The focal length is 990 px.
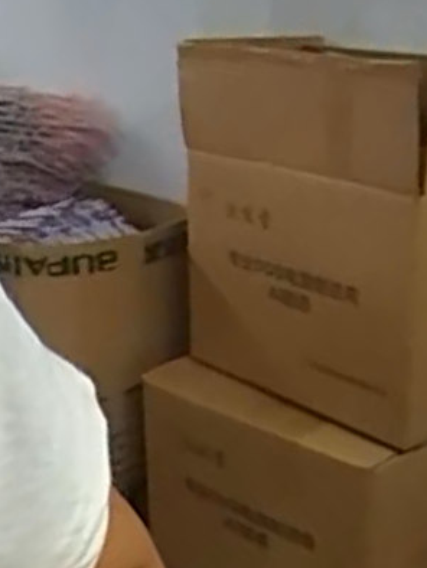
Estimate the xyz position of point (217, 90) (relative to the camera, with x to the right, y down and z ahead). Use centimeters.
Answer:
(0.6, -27.1, 140.9)

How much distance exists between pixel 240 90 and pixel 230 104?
0.030 meters

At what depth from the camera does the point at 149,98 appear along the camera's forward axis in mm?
1918

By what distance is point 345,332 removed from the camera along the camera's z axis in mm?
1322

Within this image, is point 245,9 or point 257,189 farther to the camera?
point 245,9

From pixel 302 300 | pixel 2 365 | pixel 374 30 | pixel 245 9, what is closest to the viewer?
pixel 2 365

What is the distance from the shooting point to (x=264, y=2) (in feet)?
5.651

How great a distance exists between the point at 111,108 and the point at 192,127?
0.516 meters

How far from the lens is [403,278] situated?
1.273 m

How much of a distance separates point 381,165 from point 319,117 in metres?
0.110

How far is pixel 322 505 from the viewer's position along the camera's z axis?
1383 millimetres

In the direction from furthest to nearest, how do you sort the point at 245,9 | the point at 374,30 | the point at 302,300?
the point at 245,9 → the point at 374,30 → the point at 302,300

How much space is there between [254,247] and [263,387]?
203mm

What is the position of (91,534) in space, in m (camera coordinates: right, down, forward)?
(-0.037, 0.075, 0.300)

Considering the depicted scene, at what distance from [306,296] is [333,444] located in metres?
0.209

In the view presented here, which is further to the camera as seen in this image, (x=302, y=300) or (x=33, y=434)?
(x=302, y=300)

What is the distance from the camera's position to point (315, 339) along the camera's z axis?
135.7 cm

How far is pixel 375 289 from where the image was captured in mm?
1287

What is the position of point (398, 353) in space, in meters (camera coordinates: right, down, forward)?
(0.243, 0.092, 1.287)

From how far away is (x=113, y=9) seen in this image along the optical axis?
1.935m

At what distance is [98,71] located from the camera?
197.1 centimetres

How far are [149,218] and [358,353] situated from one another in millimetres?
469
